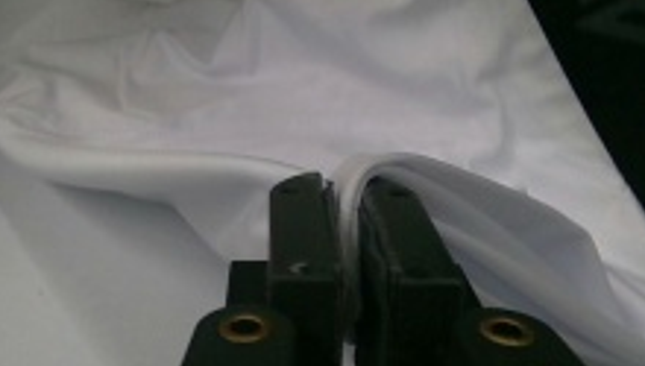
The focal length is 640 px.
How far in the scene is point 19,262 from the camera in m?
0.197

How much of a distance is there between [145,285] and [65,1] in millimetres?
158

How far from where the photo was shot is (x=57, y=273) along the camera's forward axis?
0.638ft

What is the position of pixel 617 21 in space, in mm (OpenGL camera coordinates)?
(83, 46, -187)

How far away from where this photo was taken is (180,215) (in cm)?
20.7

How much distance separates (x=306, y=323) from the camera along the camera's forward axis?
77mm

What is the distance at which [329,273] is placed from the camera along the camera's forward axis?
7.8 centimetres

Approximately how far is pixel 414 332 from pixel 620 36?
0.487ft

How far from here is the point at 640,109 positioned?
19.3cm

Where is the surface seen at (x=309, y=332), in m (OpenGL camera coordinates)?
(-0.002, -0.018, -0.077)

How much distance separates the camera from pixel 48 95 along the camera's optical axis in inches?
8.93

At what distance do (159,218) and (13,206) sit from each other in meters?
0.052

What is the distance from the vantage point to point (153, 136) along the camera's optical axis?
216 millimetres

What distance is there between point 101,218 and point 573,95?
0.507ft
